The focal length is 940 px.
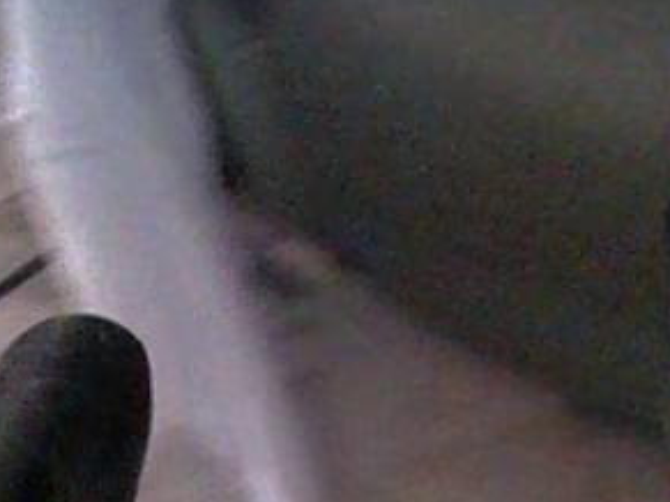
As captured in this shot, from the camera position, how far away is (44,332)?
9.1 centimetres

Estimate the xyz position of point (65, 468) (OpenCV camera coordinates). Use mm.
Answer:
(-21, 17, 73)

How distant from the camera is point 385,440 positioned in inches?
36.50

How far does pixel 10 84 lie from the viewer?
54.4 cm

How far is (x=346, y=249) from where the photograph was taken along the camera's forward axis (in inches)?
36.32

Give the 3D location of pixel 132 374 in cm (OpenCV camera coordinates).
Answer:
(-2.0, 1.2, 9.3)

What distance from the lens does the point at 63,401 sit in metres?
0.079

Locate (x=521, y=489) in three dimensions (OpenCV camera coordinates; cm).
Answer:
(17.6, 22.6, 86.9)

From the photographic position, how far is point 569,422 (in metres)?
0.909

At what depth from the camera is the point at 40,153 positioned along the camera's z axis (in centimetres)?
55.8

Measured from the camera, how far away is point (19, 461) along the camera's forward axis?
69 millimetres

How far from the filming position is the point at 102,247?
59.9 cm
